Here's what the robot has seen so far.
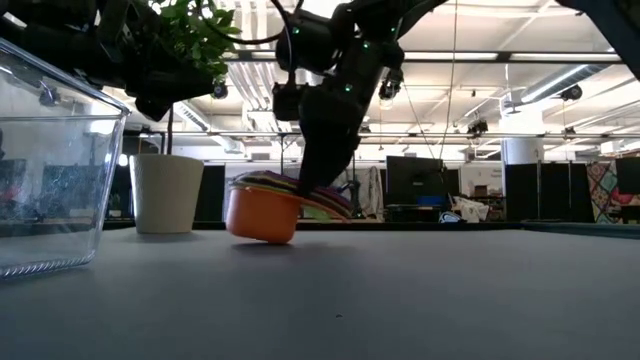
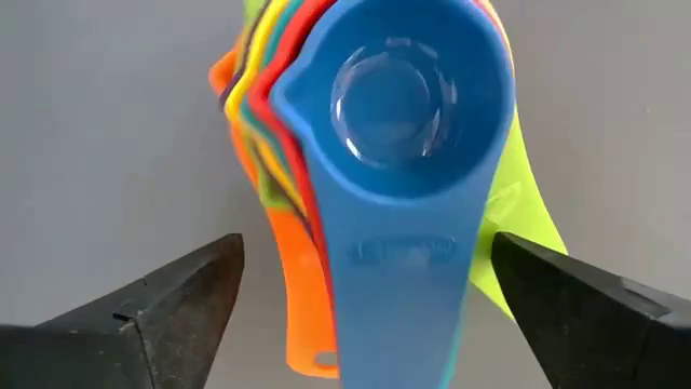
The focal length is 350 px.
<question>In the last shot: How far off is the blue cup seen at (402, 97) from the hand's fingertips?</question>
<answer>around 47 millimeters</answer>
